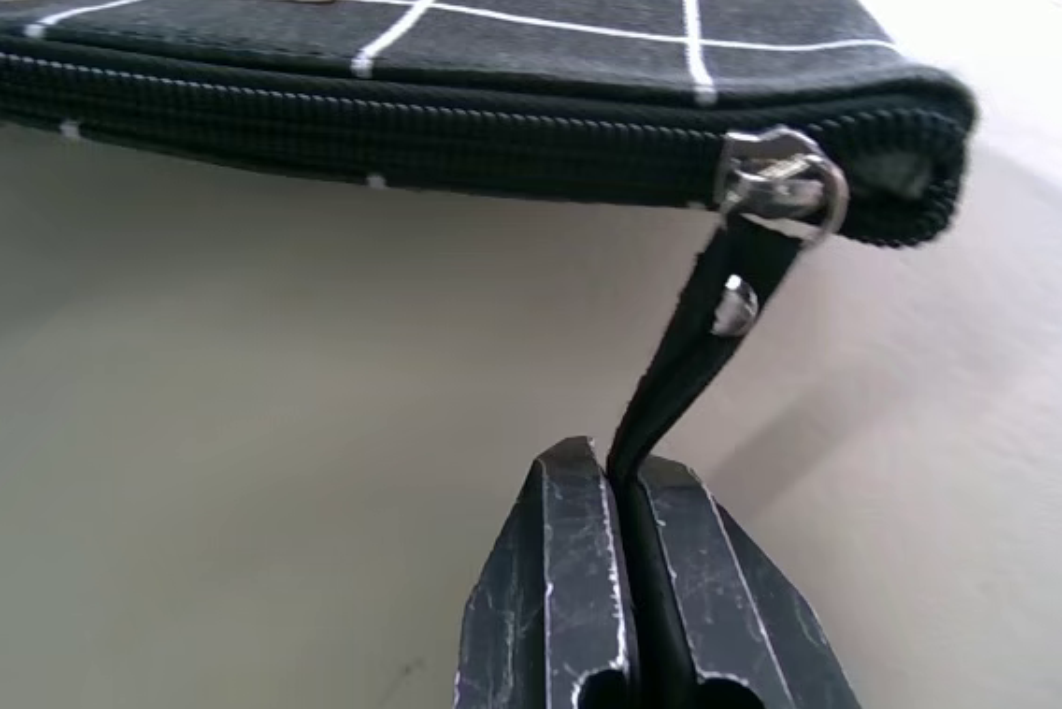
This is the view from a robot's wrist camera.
the zipper slider at (x=776, y=174) distance from viewpoint = 7.2 centimetres.
the zipper slider at (x=776, y=174) length estimate = 1.3 centimetres.
